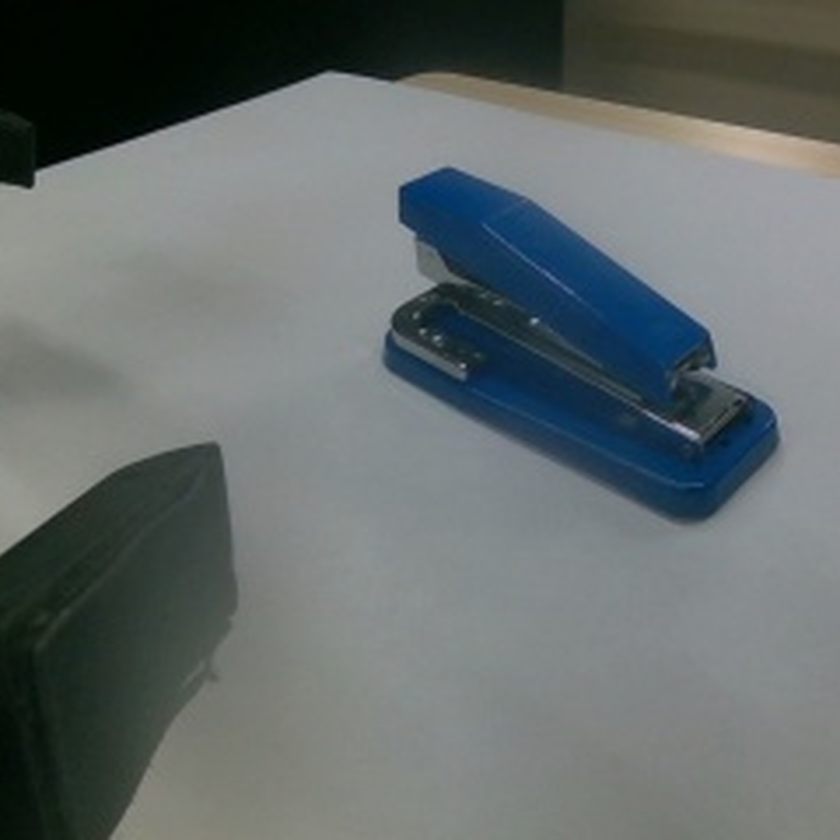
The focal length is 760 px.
[request] Find the true width of the blue stapler seen at 544,341.
A) 0.086 meters
B) 0.056 meters
[reply] B
[request] How much distance separates the camera from the blue stapler seen at 544,341?
A) 0.234 meters
B) 0.842 meters
C) 0.444 meters
D) 1.600 meters
[reply] A
[request] longest dimension the blue stapler seen at 544,341
A) 0.236 meters
B) 0.429 meters
C) 0.130 meters
D) 0.780 meters
[reply] C
